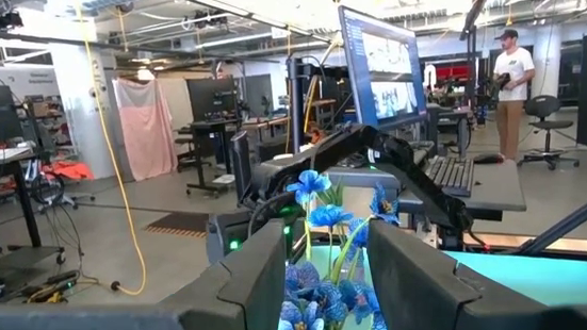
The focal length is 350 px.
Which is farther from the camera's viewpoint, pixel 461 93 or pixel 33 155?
pixel 461 93

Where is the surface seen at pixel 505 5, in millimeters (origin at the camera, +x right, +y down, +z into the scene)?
(3309, -2485, 5364)

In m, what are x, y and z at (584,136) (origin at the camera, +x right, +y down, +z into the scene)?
(4.242, -0.410, 4.949)

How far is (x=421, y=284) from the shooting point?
69mm

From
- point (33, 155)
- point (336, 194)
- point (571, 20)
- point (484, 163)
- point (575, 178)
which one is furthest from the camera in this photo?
point (571, 20)

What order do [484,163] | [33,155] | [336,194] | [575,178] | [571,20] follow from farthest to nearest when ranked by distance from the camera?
[571,20]
[575,178]
[33,155]
[484,163]
[336,194]

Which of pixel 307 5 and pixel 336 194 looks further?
pixel 307 5

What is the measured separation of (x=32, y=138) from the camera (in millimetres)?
2903

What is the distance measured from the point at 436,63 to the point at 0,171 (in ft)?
18.838

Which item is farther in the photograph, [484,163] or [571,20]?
[571,20]

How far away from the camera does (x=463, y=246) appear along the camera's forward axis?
0.806m

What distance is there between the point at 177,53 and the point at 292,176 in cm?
620.9

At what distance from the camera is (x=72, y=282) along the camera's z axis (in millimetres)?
2653

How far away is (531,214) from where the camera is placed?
3.173 metres

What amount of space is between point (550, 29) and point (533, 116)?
1479mm

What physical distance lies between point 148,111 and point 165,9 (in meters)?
1.684

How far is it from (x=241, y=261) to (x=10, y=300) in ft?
10.877

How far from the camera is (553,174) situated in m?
4.241

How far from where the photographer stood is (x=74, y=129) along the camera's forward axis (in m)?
5.543

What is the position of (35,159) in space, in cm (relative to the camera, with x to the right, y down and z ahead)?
(-222.0, -4.9, 296.3)

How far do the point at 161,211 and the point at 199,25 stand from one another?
3375 mm

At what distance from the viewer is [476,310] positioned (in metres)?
0.054

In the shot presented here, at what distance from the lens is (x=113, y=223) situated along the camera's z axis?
3.924 meters
